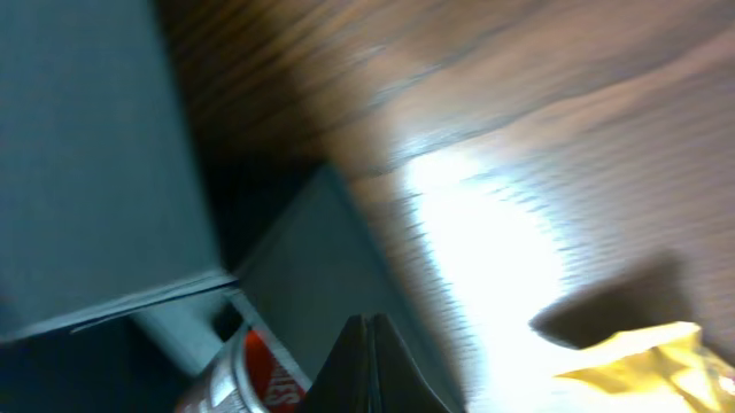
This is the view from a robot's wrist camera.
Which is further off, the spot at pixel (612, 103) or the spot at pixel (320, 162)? the spot at pixel (320, 162)
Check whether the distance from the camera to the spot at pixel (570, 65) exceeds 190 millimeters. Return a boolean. false
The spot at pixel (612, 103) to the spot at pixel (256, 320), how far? around 134 millimeters
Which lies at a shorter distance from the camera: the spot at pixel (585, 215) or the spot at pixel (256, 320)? the spot at pixel (256, 320)
